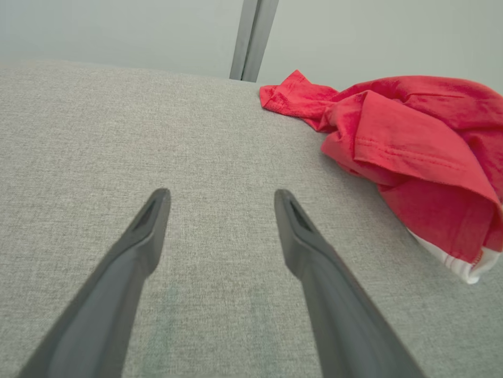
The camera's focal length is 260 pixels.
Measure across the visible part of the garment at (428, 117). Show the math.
Real size: about 10.9 cm
Endpoints: (372, 182), (461, 79)
Size in the image = sqrt((461 - 372)^2 + (182 - 79)^2) = 136 px
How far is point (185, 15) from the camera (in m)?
0.570
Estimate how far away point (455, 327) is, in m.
0.156
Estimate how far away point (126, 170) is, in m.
0.200
